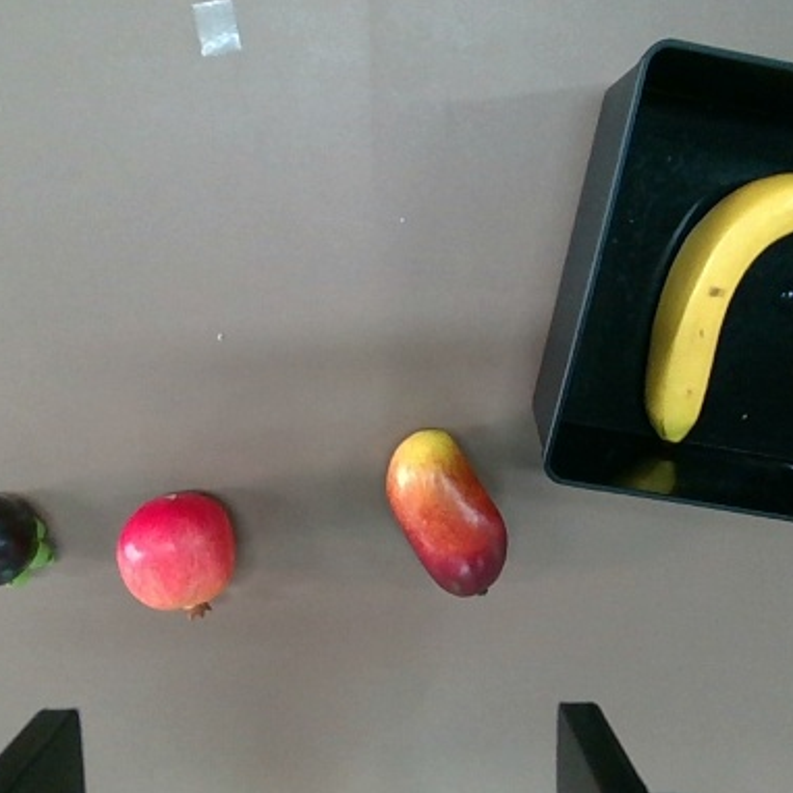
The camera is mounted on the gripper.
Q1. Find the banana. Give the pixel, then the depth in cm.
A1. 717,297, 49 cm

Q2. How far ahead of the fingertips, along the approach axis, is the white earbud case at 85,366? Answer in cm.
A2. can't see any white earbud case

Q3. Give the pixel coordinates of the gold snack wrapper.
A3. not in view

